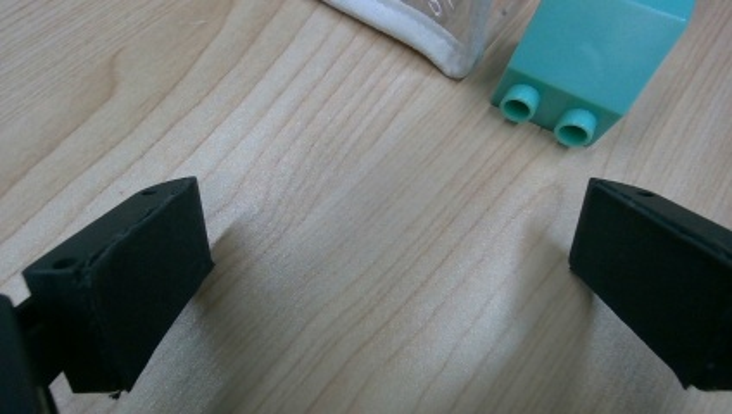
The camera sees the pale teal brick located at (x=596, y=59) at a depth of 9.2 cm.
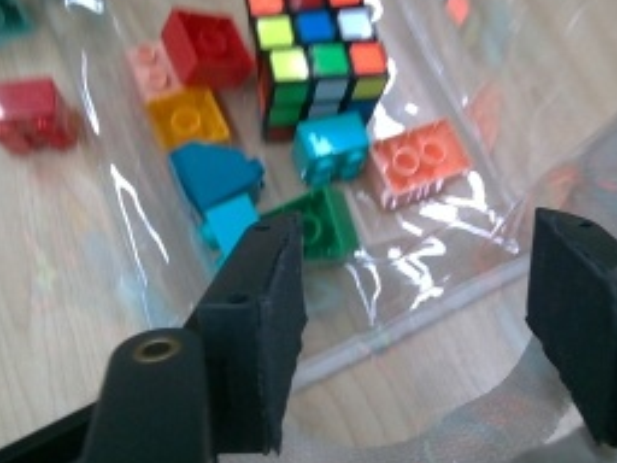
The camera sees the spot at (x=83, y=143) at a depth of 27.2 cm.
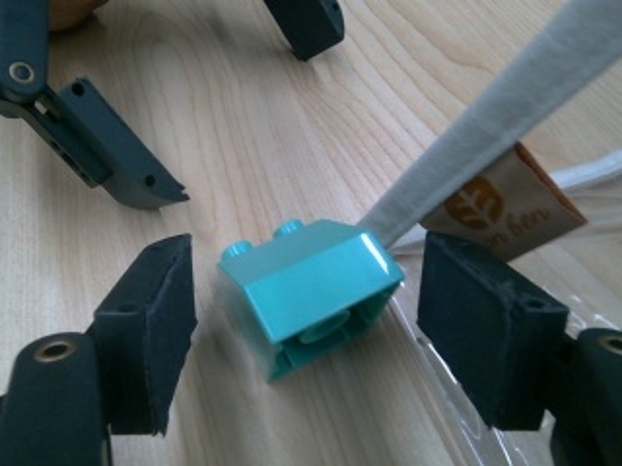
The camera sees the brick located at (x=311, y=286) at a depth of 8.5 cm.
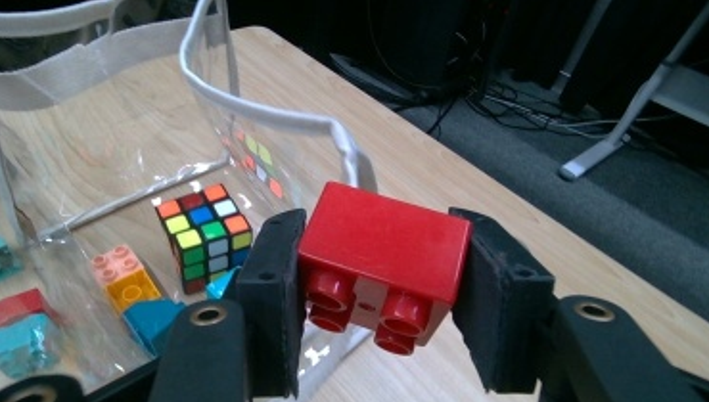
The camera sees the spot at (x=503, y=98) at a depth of 193.9 cm.
